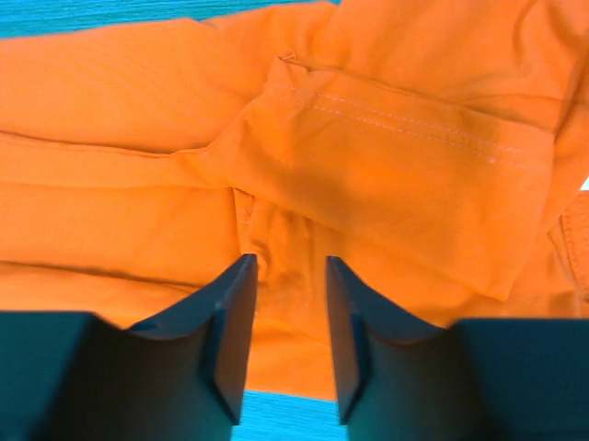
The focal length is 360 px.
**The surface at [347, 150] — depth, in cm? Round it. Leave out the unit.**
19

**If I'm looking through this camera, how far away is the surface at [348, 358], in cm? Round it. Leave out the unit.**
9

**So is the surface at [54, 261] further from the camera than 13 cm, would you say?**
yes

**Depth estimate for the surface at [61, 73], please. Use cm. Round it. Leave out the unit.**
23

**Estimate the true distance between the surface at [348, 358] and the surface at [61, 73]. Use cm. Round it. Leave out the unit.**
25

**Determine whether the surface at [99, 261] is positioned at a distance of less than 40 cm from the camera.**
yes

